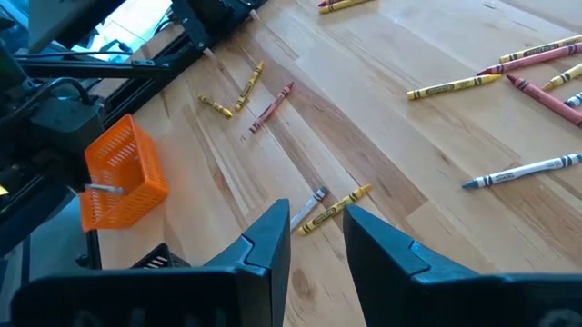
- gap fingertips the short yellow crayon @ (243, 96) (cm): 37
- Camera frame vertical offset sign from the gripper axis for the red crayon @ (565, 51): up
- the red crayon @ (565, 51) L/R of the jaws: right
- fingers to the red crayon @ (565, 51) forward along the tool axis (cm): 21
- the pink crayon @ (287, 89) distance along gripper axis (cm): 33
